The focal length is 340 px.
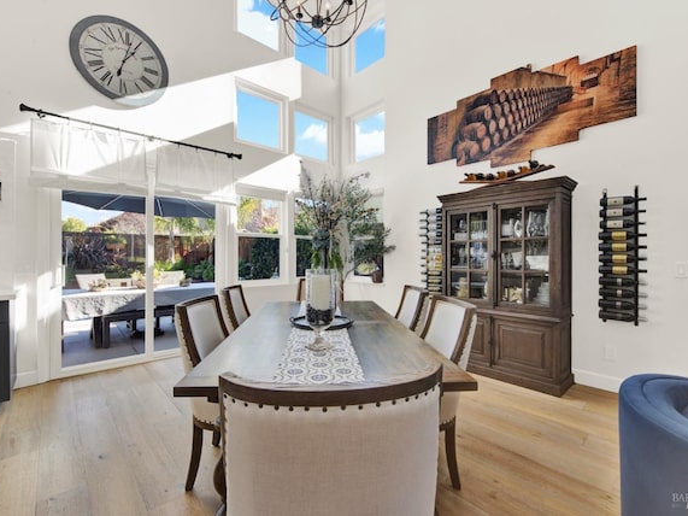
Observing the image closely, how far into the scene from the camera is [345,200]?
5.10 metres

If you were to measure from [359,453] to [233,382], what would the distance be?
12.2 inches

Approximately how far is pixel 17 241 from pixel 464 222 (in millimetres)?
4366

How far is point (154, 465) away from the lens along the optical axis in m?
1.89

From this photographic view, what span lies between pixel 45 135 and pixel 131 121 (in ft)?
2.74

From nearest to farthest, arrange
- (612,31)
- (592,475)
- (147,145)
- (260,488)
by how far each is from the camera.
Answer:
(260,488) → (592,475) → (612,31) → (147,145)

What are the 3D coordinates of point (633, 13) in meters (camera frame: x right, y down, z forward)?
(2.42, -2.05, 2.95)

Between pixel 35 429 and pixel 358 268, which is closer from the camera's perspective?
pixel 35 429

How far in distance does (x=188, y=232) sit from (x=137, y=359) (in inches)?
61.8

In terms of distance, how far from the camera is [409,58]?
467 centimetres

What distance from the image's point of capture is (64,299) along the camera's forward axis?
326 cm

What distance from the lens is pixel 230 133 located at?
4448mm

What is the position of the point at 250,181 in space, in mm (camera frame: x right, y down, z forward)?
(-1346, -1088, 4734)

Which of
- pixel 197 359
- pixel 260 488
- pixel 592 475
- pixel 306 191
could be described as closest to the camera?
pixel 260 488

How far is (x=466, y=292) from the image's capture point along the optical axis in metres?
3.68

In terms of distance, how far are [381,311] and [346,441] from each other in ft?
5.92

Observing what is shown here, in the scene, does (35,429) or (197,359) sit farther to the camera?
(35,429)

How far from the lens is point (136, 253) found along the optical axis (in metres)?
3.73

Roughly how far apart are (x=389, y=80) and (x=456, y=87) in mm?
1197

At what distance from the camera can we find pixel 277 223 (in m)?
5.21

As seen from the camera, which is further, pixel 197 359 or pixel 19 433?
pixel 19 433

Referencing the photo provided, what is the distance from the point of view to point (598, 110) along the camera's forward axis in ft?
10.2

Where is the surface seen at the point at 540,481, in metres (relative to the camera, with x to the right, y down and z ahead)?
(1.04, 1.19, 1.85)
